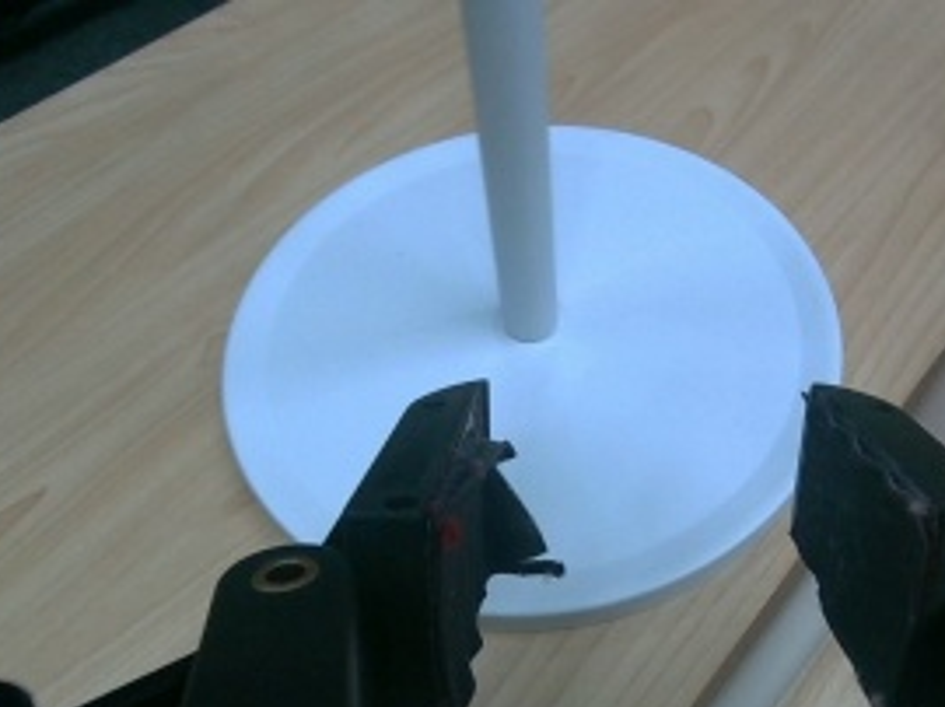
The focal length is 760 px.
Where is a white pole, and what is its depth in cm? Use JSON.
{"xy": [523, 197], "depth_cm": 21.2}
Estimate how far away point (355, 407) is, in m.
0.25
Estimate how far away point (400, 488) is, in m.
0.08
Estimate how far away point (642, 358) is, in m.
0.26
